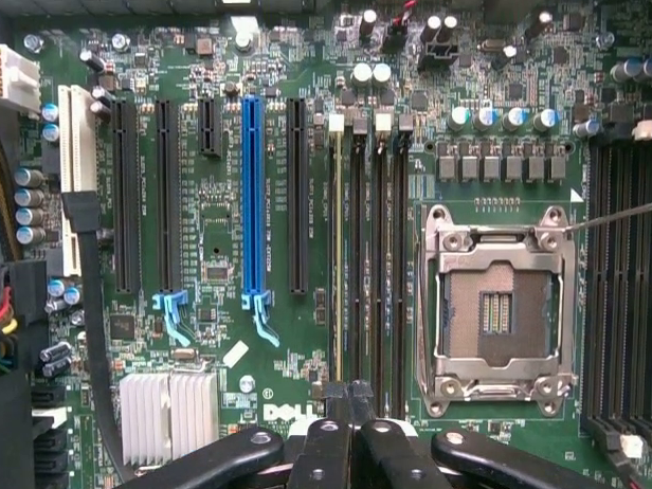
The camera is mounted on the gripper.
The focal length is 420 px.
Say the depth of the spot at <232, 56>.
Roughly 0.199 meters
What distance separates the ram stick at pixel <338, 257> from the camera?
Roughly 0.198 meters
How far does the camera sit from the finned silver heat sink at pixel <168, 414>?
Roughly 0.196 meters
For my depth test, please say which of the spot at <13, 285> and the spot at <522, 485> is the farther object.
The spot at <13, 285>
